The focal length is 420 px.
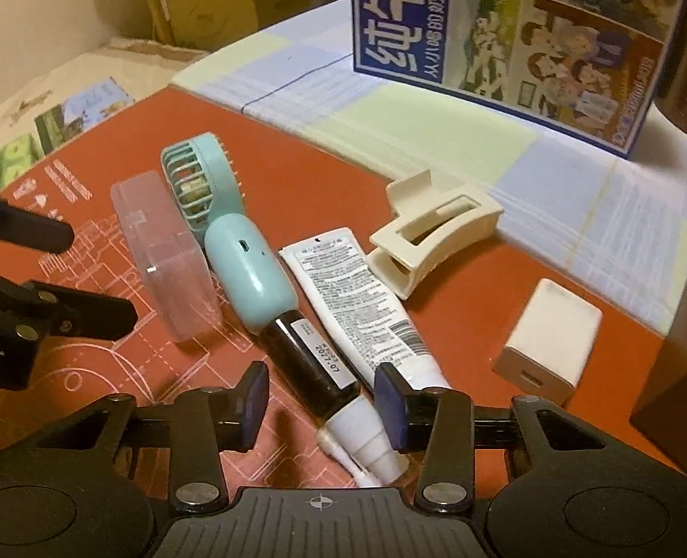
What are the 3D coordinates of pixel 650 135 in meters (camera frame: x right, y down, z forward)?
(0.321, -0.146, 0.335)

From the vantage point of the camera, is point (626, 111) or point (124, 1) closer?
point (626, 111)

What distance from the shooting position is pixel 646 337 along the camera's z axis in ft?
0.68

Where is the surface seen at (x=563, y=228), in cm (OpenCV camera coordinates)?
(14.9, -3.3, 25.7)

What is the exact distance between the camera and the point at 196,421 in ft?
0.26

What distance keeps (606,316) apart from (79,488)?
0.847 feet

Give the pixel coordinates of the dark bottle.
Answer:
(315,365)

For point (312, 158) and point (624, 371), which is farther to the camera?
point (312, 158)

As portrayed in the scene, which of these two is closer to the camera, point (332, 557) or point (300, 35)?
point (332, 557)

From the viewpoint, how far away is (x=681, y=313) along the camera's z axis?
0.20 metres

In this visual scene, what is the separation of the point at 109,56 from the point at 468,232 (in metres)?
1.47

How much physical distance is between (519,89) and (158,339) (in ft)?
1.10

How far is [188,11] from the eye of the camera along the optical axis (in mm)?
1029

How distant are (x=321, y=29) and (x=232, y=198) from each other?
366 millimetres

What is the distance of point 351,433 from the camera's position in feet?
0.53

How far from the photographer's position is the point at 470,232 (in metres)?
0.23

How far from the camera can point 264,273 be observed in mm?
196

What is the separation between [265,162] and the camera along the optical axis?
0.992 ft
